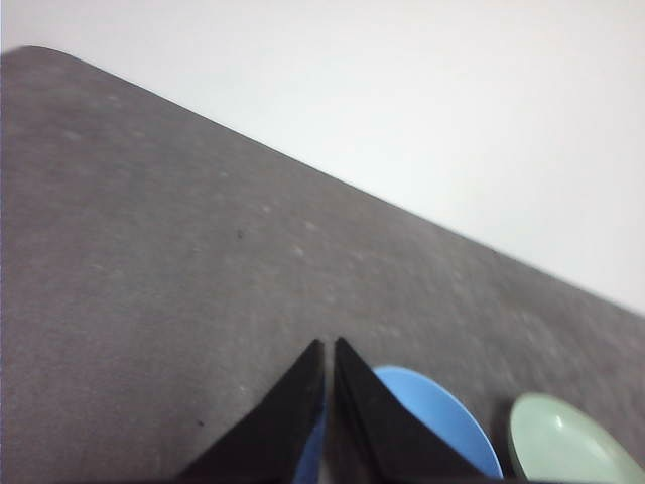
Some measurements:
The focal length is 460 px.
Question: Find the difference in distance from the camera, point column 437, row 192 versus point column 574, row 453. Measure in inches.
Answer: 12.2 in

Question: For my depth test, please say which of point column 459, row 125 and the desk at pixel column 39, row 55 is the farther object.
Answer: Point column 459, row 125

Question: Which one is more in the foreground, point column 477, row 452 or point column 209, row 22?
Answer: Point column 477, row 452

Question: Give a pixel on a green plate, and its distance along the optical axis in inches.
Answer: column 564, row 445, 20.1 in

